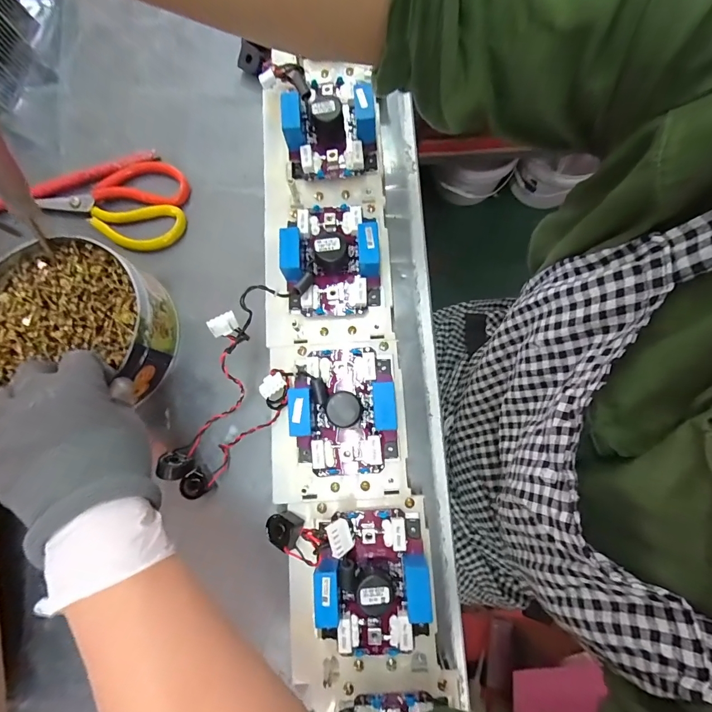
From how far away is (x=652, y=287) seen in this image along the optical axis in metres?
0.185

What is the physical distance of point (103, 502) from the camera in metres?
0.215

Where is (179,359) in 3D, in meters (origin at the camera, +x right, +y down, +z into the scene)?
(-0.171, 0.003, 0.370)

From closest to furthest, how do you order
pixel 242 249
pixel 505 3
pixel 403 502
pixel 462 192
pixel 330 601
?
pixel 505 3 → pixel 330 601 → pixel 403 502 → pixel 242 249 → pixel 462 192

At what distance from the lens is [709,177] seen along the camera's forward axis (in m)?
0.157

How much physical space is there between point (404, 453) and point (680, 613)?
18.2cm

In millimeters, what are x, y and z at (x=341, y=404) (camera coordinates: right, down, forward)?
(-11, 36, 287)

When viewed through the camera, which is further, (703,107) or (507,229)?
(507,229)

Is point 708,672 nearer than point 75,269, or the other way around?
point 708,672

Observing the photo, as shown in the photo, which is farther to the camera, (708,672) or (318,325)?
(318,325)

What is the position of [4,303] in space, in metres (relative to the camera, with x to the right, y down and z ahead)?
(-0.292, -0.043, 0.317)

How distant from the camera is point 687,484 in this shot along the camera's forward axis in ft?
0.513

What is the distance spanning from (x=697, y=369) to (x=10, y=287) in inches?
18.75

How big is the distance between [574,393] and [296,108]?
31.2cm

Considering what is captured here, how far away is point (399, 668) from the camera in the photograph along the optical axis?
0.286 metres

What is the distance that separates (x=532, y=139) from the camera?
24.5cm

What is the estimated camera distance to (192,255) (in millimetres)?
392

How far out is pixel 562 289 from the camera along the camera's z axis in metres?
0.230

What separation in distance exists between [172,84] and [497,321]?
0.449 meters

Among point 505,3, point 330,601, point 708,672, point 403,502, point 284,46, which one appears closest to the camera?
point 708,672

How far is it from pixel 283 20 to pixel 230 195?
21.2 centimetres

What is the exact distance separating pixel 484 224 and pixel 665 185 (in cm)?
111.6

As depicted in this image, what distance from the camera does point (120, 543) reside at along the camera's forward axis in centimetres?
20.4
